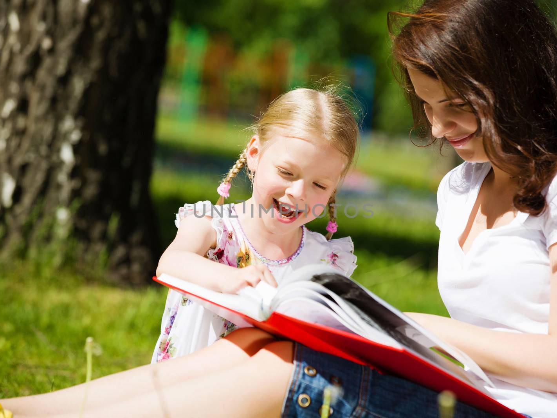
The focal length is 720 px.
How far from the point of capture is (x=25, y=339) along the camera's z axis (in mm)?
3133

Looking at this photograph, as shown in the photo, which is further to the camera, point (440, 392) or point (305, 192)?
point (305, 192)

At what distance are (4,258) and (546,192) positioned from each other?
3.09m

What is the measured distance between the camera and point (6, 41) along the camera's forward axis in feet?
13.5

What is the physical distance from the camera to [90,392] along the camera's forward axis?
65.8 inches

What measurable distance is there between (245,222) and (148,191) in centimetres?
213

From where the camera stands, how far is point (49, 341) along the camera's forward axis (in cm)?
315

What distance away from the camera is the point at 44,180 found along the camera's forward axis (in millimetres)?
3989

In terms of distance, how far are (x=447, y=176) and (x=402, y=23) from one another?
492 mm

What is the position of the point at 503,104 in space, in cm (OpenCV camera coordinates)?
(55, -26, 177)

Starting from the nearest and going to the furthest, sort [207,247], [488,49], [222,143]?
1. [488,49]
2. [207,247]
3. [222,143]

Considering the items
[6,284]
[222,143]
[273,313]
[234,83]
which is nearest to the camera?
[273,313]

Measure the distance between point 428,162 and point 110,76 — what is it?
16909mm

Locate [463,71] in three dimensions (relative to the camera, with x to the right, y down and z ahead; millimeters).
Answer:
(457, -340, 1781)

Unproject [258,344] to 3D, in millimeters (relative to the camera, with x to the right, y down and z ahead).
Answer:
(-47, 321, 1709)

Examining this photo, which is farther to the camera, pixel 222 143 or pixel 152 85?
pixel 222 143

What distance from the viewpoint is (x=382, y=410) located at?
5.06 ft

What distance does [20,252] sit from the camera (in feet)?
13.1

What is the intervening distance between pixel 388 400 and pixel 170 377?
51cm

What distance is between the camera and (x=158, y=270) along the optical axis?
76.5 inches

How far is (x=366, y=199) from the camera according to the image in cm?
952

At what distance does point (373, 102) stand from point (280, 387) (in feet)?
92.0

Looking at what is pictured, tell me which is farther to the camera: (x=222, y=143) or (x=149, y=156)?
(x=222, y=143)
